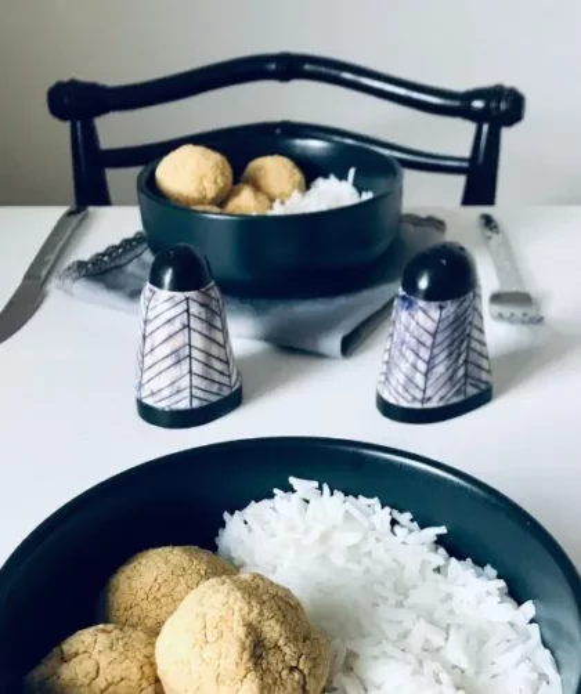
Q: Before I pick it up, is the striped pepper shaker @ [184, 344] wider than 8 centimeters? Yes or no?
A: no
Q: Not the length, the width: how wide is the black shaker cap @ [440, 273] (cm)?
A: 3.8 centimeters
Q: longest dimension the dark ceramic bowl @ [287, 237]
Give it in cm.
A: 15.0 centimeters
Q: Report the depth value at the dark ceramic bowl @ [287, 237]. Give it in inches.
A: 33.8 inches
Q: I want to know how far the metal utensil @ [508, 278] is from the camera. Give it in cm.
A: 93.4 centimeters
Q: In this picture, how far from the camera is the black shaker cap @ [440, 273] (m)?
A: 0.756 meters
